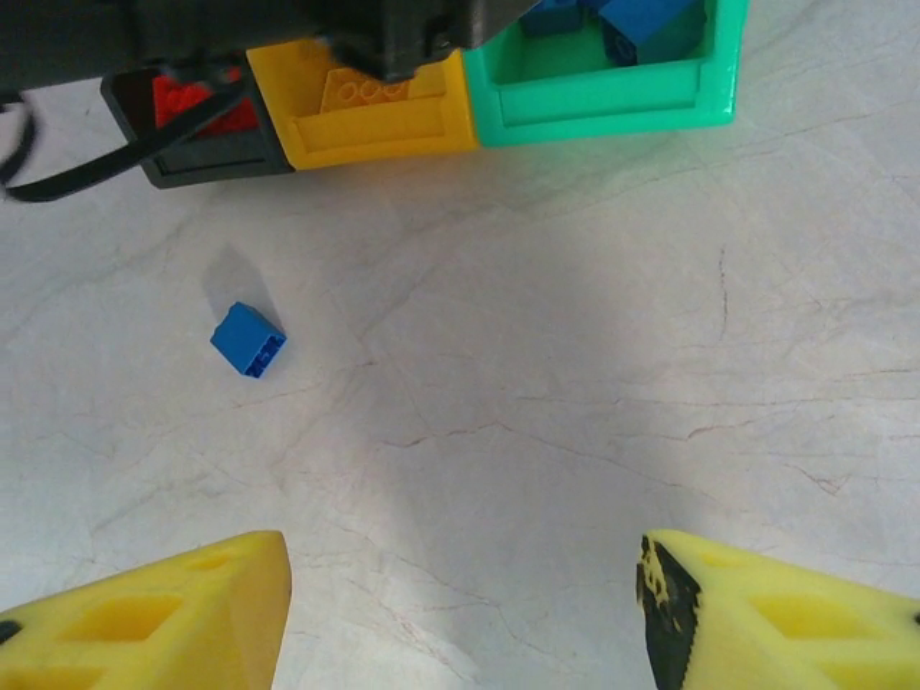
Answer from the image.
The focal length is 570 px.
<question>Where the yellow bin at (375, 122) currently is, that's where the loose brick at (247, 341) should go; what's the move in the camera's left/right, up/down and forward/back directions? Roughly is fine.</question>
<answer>8 centimetres right; 12 centimetres up; 3 centimetres back</answer>
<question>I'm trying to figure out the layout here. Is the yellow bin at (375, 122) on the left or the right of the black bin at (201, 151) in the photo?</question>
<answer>right</answer>
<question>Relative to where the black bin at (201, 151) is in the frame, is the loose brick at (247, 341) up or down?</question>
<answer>down</answer>
